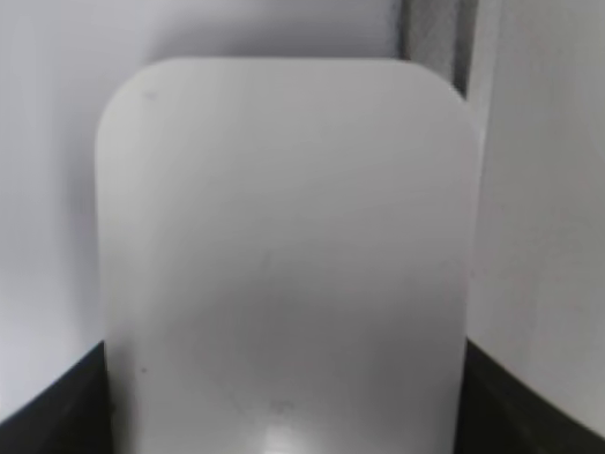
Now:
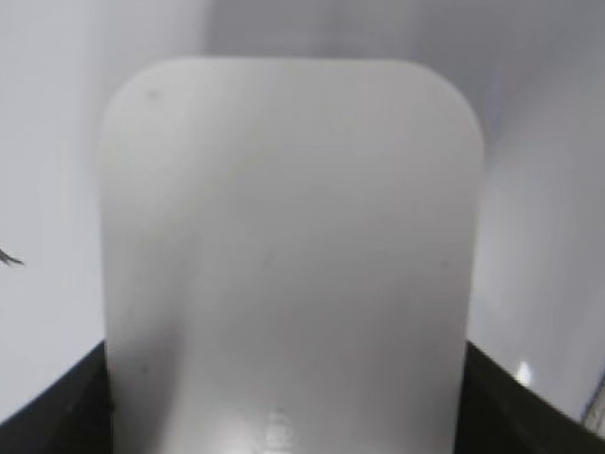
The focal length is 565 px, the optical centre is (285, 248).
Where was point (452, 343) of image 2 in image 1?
moved
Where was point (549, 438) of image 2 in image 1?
on the gripper
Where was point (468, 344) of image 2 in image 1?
on the gripper
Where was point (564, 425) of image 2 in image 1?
on the gripper
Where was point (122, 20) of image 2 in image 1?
out of view
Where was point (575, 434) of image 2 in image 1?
on the gripper
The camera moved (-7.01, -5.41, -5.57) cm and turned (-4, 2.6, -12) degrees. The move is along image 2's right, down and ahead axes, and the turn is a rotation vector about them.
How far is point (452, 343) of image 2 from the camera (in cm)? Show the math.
In image 1: it moved, so can't triangulate
Estimated depth ≈ 9.9 cm
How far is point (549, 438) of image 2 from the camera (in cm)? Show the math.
In image 1: it moves with the camera, so can't triangulate
Estimated depth ≈ 7.7 cm
